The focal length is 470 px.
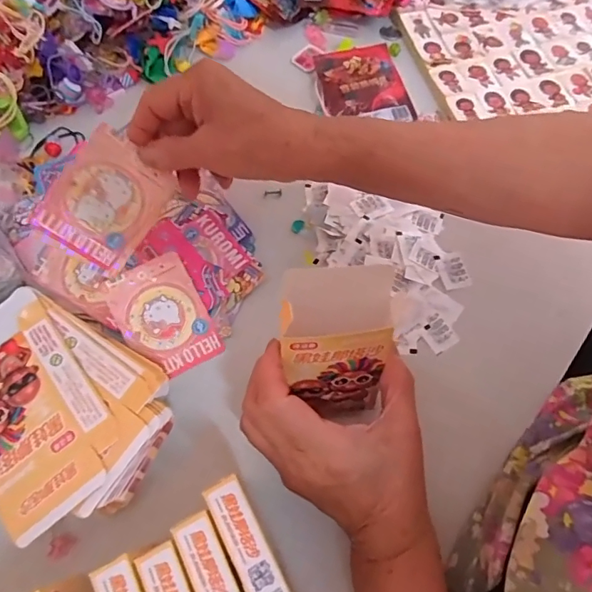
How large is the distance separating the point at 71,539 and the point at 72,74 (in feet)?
1.278

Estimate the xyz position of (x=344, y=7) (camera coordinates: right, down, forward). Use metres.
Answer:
(0.049, -0.289, 0.470)

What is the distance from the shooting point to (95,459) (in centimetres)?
28.4

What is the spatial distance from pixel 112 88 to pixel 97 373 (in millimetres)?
294

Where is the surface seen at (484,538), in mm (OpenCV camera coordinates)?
(114, 147, 285)

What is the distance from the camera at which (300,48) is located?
48.7 cm

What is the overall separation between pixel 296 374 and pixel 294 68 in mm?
336

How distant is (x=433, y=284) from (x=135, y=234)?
0.233 m

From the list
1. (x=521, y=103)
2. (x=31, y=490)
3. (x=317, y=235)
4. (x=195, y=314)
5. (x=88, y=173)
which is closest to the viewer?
(x=31, y=490)

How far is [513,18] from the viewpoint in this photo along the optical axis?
484mm

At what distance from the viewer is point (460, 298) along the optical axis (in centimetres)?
37.5

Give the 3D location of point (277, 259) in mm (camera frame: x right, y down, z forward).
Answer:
(-15, -30, 384)

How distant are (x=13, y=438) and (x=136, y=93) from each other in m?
0.335

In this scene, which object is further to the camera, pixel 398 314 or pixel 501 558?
pixel 398 314

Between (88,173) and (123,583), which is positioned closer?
(123,583)

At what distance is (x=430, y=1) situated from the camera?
1.618 ft

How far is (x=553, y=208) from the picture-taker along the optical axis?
11.21 inches

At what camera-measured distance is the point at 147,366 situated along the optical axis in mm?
313

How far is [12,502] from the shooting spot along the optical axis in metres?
0.279

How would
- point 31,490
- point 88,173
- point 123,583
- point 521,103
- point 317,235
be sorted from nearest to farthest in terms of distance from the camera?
point 123,583
point 31,490
point 88,173
point 317,235
point 521,103

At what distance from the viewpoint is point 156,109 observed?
0.991ft

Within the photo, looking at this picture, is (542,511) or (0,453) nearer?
(542,511)

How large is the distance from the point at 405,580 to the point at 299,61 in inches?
17.94
